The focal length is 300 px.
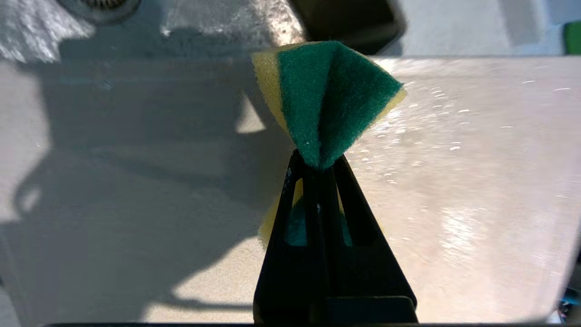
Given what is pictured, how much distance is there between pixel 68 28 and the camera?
0.440 m

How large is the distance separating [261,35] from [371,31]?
8.20 inches

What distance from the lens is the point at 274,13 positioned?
528mm

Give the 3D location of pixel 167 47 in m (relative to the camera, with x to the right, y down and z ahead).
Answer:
(-0.204, -0.199, 0.485)

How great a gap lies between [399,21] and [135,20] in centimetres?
40.6

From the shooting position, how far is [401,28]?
0.409 meters

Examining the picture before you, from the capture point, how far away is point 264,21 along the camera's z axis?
1.724 ft

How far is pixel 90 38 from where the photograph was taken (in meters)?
0.453

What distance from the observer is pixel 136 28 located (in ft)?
1.549

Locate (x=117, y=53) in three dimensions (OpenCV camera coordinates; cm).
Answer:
(-27.8, -18.3, 46.9)

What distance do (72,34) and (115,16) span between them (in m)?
0.067

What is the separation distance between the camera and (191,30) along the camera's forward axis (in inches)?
19.48

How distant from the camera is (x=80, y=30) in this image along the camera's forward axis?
17.56 inches

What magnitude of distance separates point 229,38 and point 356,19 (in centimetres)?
21.9

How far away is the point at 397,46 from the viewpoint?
1.355 feet

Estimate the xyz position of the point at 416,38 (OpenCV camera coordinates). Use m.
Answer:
(0.179, -0.186, 0.422)
